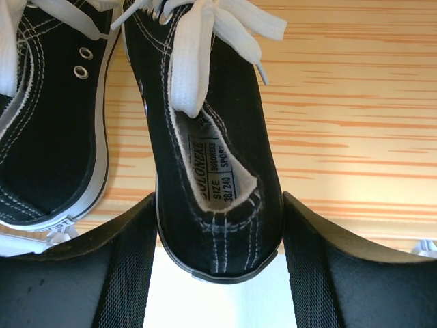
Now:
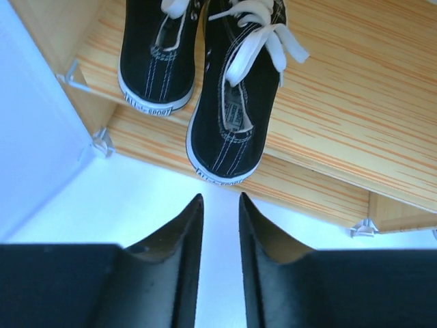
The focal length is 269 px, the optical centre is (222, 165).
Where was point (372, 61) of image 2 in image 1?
[331, 37]
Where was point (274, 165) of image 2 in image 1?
hidden
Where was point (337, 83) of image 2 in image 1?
[288, 84]
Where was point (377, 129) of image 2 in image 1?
[364, 132]
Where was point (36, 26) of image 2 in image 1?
out of view
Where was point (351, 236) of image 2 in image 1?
hidden
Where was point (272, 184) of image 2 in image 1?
hidden
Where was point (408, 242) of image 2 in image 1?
out of view
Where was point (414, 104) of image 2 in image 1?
[409, 77]
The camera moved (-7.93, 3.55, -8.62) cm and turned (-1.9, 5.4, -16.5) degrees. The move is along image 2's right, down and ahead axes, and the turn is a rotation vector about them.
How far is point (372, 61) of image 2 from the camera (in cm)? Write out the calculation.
In image 1: (331, 37)
Lens distortion: small
Without the rotation = (331, 37) rotated by (1.9, -5.4, 16.5) degrees = (336, 63)
Parallax in x = 336 - 372 = -36 px
Pixels from centre = 336 - 222 = 114 px
Depth = (focal length * move right - pixels from centre * move ahead) / parallax = (269 * (-7.93) - 114 * (-8.62)) / (-36) = (-2133.17 - (-982.68)) / (-36) = -1150.49 / (-36) = 32.0 cm
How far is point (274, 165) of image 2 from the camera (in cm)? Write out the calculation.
In image 1: hidden, so can't triangulate
Depth by eye ~ 39.9 cm
